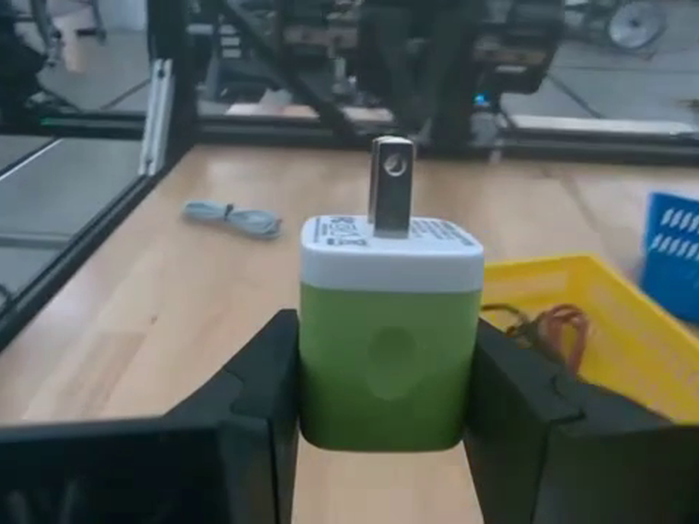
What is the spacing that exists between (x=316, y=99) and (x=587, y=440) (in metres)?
0.589

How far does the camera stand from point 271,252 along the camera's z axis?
16.79 inches

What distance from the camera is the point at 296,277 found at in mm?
395

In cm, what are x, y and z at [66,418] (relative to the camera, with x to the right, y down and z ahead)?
(-16.7, 9.2, 27.3)

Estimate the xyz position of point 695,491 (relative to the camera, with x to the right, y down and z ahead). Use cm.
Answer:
(3.3, 2.2, 4.6)

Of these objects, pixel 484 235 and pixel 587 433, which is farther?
pixel 484 235

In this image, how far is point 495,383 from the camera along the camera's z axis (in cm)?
8.2

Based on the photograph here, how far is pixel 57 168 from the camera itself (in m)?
2.452

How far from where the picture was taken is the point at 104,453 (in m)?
0.035

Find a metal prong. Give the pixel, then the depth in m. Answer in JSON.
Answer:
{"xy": [391, 184], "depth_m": 0.087}

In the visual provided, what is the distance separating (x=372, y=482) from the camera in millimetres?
248

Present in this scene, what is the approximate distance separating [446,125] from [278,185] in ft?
0.762

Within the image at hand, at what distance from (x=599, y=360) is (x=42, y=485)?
345mm

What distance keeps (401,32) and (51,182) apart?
255.4cm

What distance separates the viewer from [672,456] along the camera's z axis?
4.8 centimetres

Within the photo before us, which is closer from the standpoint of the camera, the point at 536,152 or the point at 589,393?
the point at 589,393

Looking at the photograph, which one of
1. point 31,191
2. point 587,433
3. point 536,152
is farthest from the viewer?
point 31,191

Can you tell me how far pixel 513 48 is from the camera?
0.321 m
